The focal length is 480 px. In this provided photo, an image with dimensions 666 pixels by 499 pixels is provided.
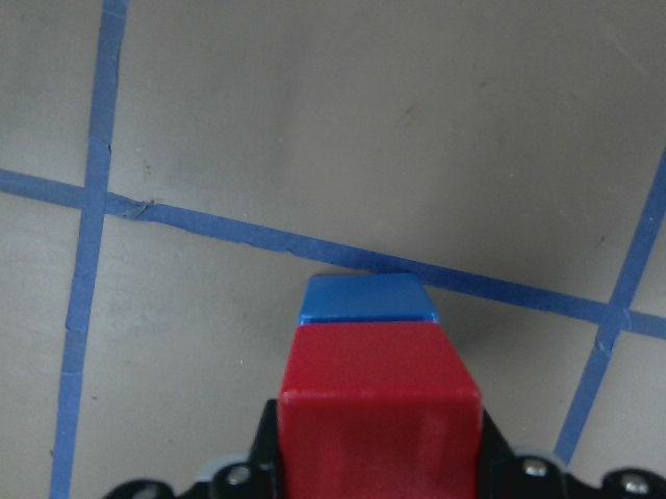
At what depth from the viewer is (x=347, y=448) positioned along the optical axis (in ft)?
0.414

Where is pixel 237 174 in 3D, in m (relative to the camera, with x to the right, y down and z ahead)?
(-0.041, -0.032, 0.206)

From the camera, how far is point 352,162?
0.204m

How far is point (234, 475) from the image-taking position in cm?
11.0

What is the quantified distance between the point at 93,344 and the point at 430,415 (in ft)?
0.553

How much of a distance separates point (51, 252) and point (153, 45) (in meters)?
0.101

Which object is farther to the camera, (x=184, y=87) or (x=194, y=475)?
(x=194, y=475)

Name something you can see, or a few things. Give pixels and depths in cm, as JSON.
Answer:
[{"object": "red block", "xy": [379, 399], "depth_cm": 12.4}, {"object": "blue block", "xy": [366, 299], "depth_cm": 18.0}]

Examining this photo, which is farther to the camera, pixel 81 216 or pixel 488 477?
pixel 81 216

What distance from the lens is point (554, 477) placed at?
0.353ft

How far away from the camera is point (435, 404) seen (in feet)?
0.407

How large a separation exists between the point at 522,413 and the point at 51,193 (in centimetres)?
23.5

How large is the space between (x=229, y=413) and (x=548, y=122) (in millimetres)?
193

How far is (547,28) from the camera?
19.2cm

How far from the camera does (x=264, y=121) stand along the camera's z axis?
0.201 metres

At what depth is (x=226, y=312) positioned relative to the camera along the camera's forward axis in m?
0.219

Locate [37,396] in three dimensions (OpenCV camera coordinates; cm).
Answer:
(-14.2, 7.0, 23.0)
